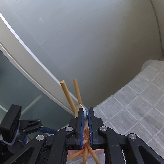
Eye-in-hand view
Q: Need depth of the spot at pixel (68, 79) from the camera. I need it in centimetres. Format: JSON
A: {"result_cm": 52.6}
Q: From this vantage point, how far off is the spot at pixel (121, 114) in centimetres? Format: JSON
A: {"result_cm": 26.4}
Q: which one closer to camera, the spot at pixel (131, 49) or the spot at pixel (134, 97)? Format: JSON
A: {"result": "spot at pixel (134, 97)"}
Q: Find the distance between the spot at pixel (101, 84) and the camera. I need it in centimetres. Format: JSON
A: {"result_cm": 60.3}
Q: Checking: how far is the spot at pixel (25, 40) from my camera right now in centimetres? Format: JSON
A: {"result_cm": 34.9}
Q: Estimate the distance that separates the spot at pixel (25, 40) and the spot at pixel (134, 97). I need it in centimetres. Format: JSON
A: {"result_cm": 51.2}
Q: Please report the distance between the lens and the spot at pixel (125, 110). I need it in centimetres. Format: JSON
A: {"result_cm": 26.5}
